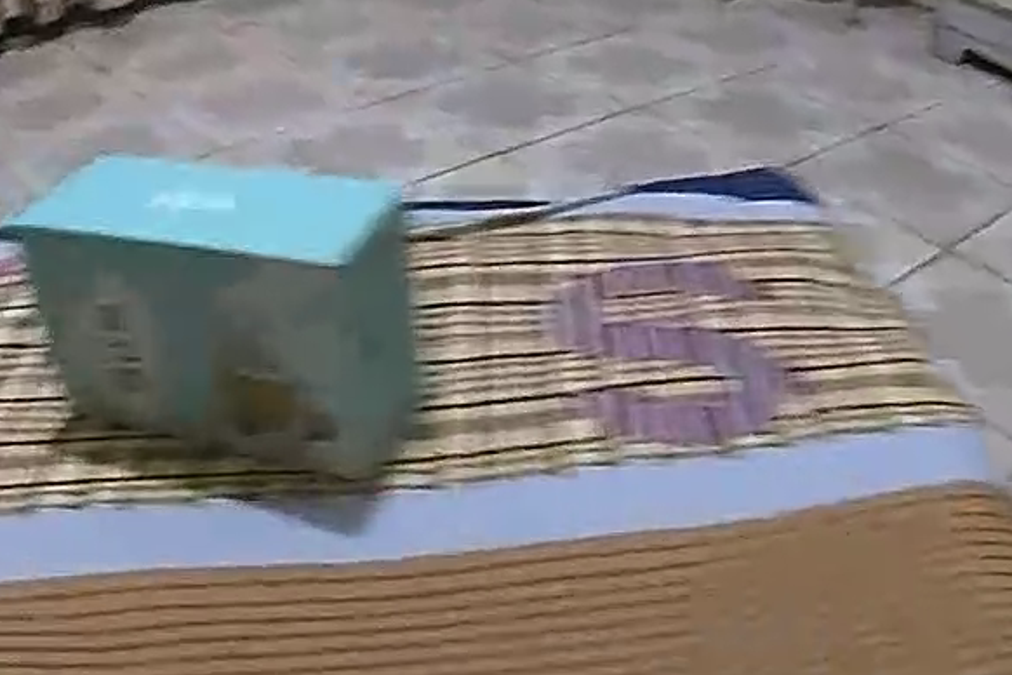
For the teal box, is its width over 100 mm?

No

